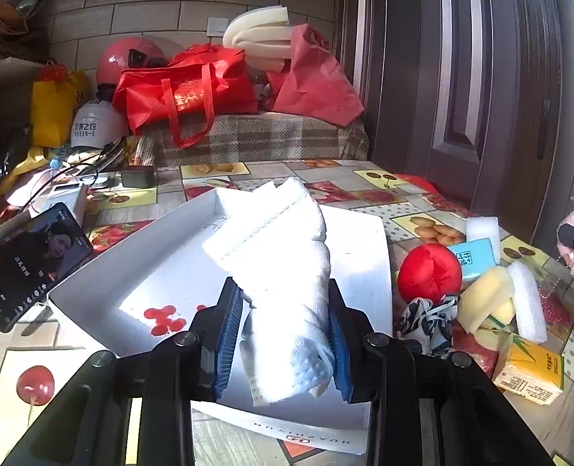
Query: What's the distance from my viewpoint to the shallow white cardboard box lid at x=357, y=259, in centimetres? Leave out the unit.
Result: 34.1
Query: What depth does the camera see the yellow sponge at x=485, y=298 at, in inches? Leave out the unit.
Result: 7.9
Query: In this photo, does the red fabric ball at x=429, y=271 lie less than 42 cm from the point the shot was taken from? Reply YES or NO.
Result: YES
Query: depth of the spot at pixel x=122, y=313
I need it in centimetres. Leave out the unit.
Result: 21.3
